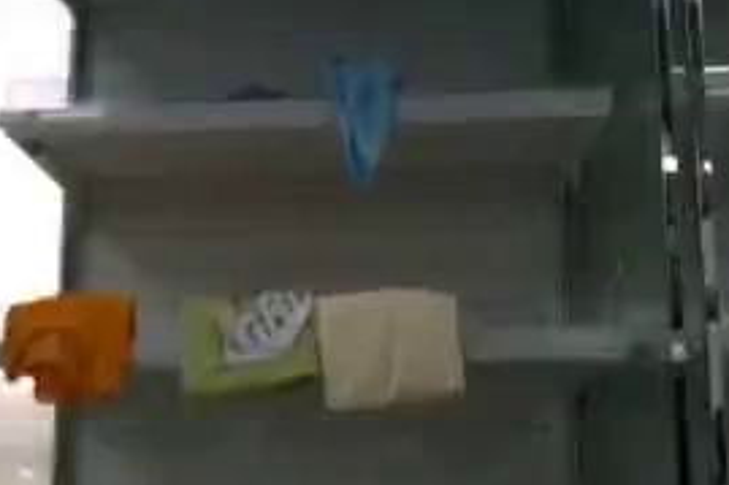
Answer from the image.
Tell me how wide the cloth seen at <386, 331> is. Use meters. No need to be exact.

0.2

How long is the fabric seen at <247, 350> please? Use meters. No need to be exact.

0.2

